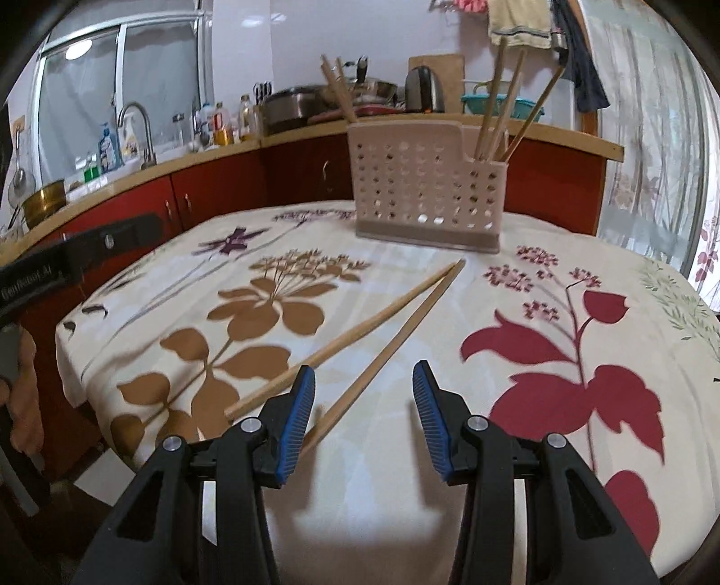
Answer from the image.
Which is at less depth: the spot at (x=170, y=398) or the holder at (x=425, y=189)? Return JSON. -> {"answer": "spot at (x=170, y=398)"}
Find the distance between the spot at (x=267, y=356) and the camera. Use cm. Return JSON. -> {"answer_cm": 17.8}
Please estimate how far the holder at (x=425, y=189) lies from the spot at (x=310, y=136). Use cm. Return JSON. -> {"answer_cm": 65.1}
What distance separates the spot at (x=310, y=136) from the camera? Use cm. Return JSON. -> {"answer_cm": 74.0}
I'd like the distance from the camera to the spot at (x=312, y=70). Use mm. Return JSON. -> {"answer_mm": 1121}
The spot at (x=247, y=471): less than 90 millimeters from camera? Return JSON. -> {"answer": true}
